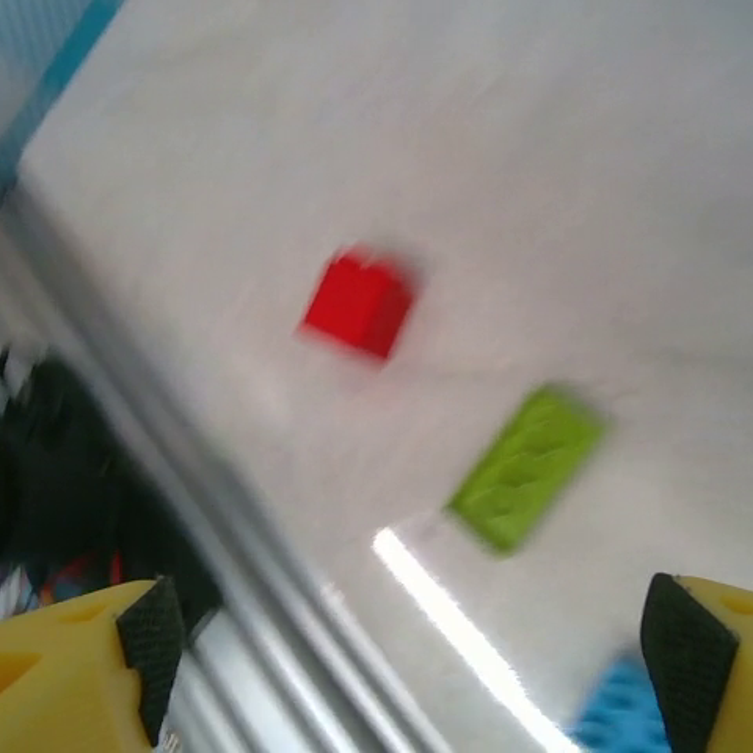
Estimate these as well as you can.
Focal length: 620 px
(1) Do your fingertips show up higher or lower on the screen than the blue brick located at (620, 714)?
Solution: higher
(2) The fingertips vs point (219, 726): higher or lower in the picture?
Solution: higher
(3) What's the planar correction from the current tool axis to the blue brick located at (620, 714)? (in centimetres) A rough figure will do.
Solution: right: 7 centimetres / down: 12 centimetres
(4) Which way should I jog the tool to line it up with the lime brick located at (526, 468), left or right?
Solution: right
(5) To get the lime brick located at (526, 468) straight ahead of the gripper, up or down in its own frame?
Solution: down
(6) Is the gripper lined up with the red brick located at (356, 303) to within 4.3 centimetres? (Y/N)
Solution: Y
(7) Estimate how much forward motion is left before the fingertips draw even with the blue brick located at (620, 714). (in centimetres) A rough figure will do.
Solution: 6 centimetres
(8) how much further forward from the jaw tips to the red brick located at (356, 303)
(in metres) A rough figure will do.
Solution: 0.18 metres
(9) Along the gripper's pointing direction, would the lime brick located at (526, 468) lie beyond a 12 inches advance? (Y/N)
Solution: N
